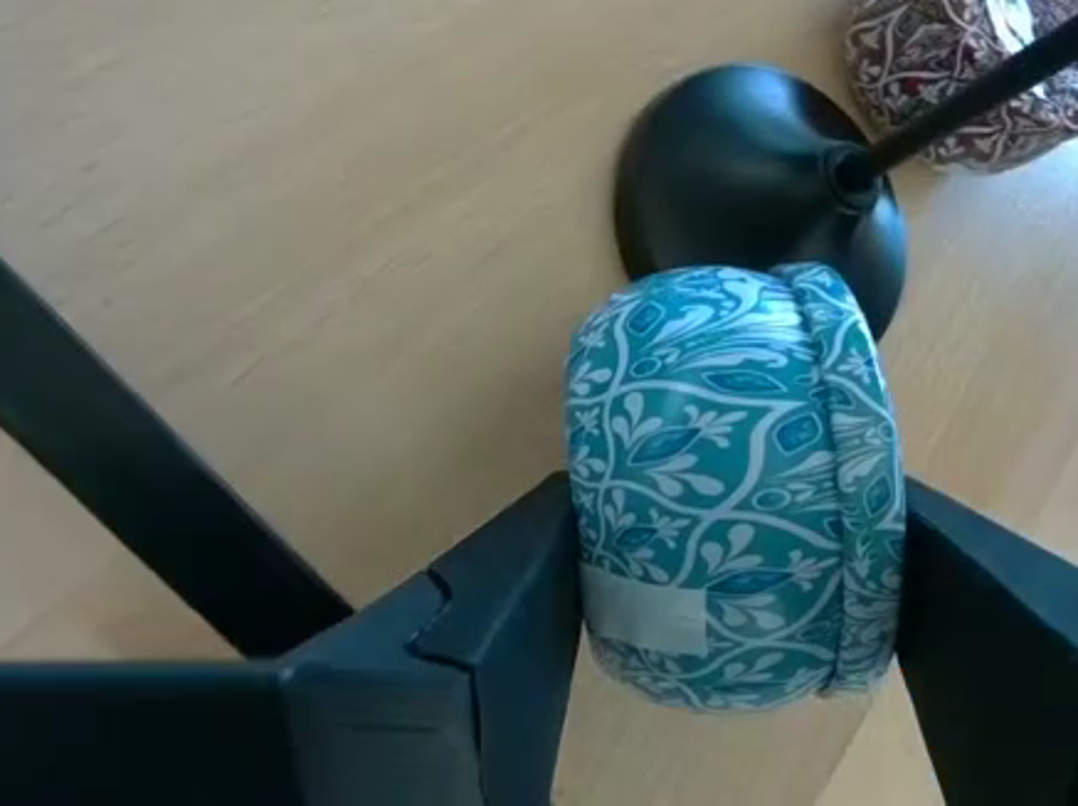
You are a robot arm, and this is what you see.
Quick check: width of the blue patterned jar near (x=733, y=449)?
3.7cm.

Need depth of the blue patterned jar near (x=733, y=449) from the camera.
8.8cm.

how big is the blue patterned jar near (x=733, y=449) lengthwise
5.4cm.

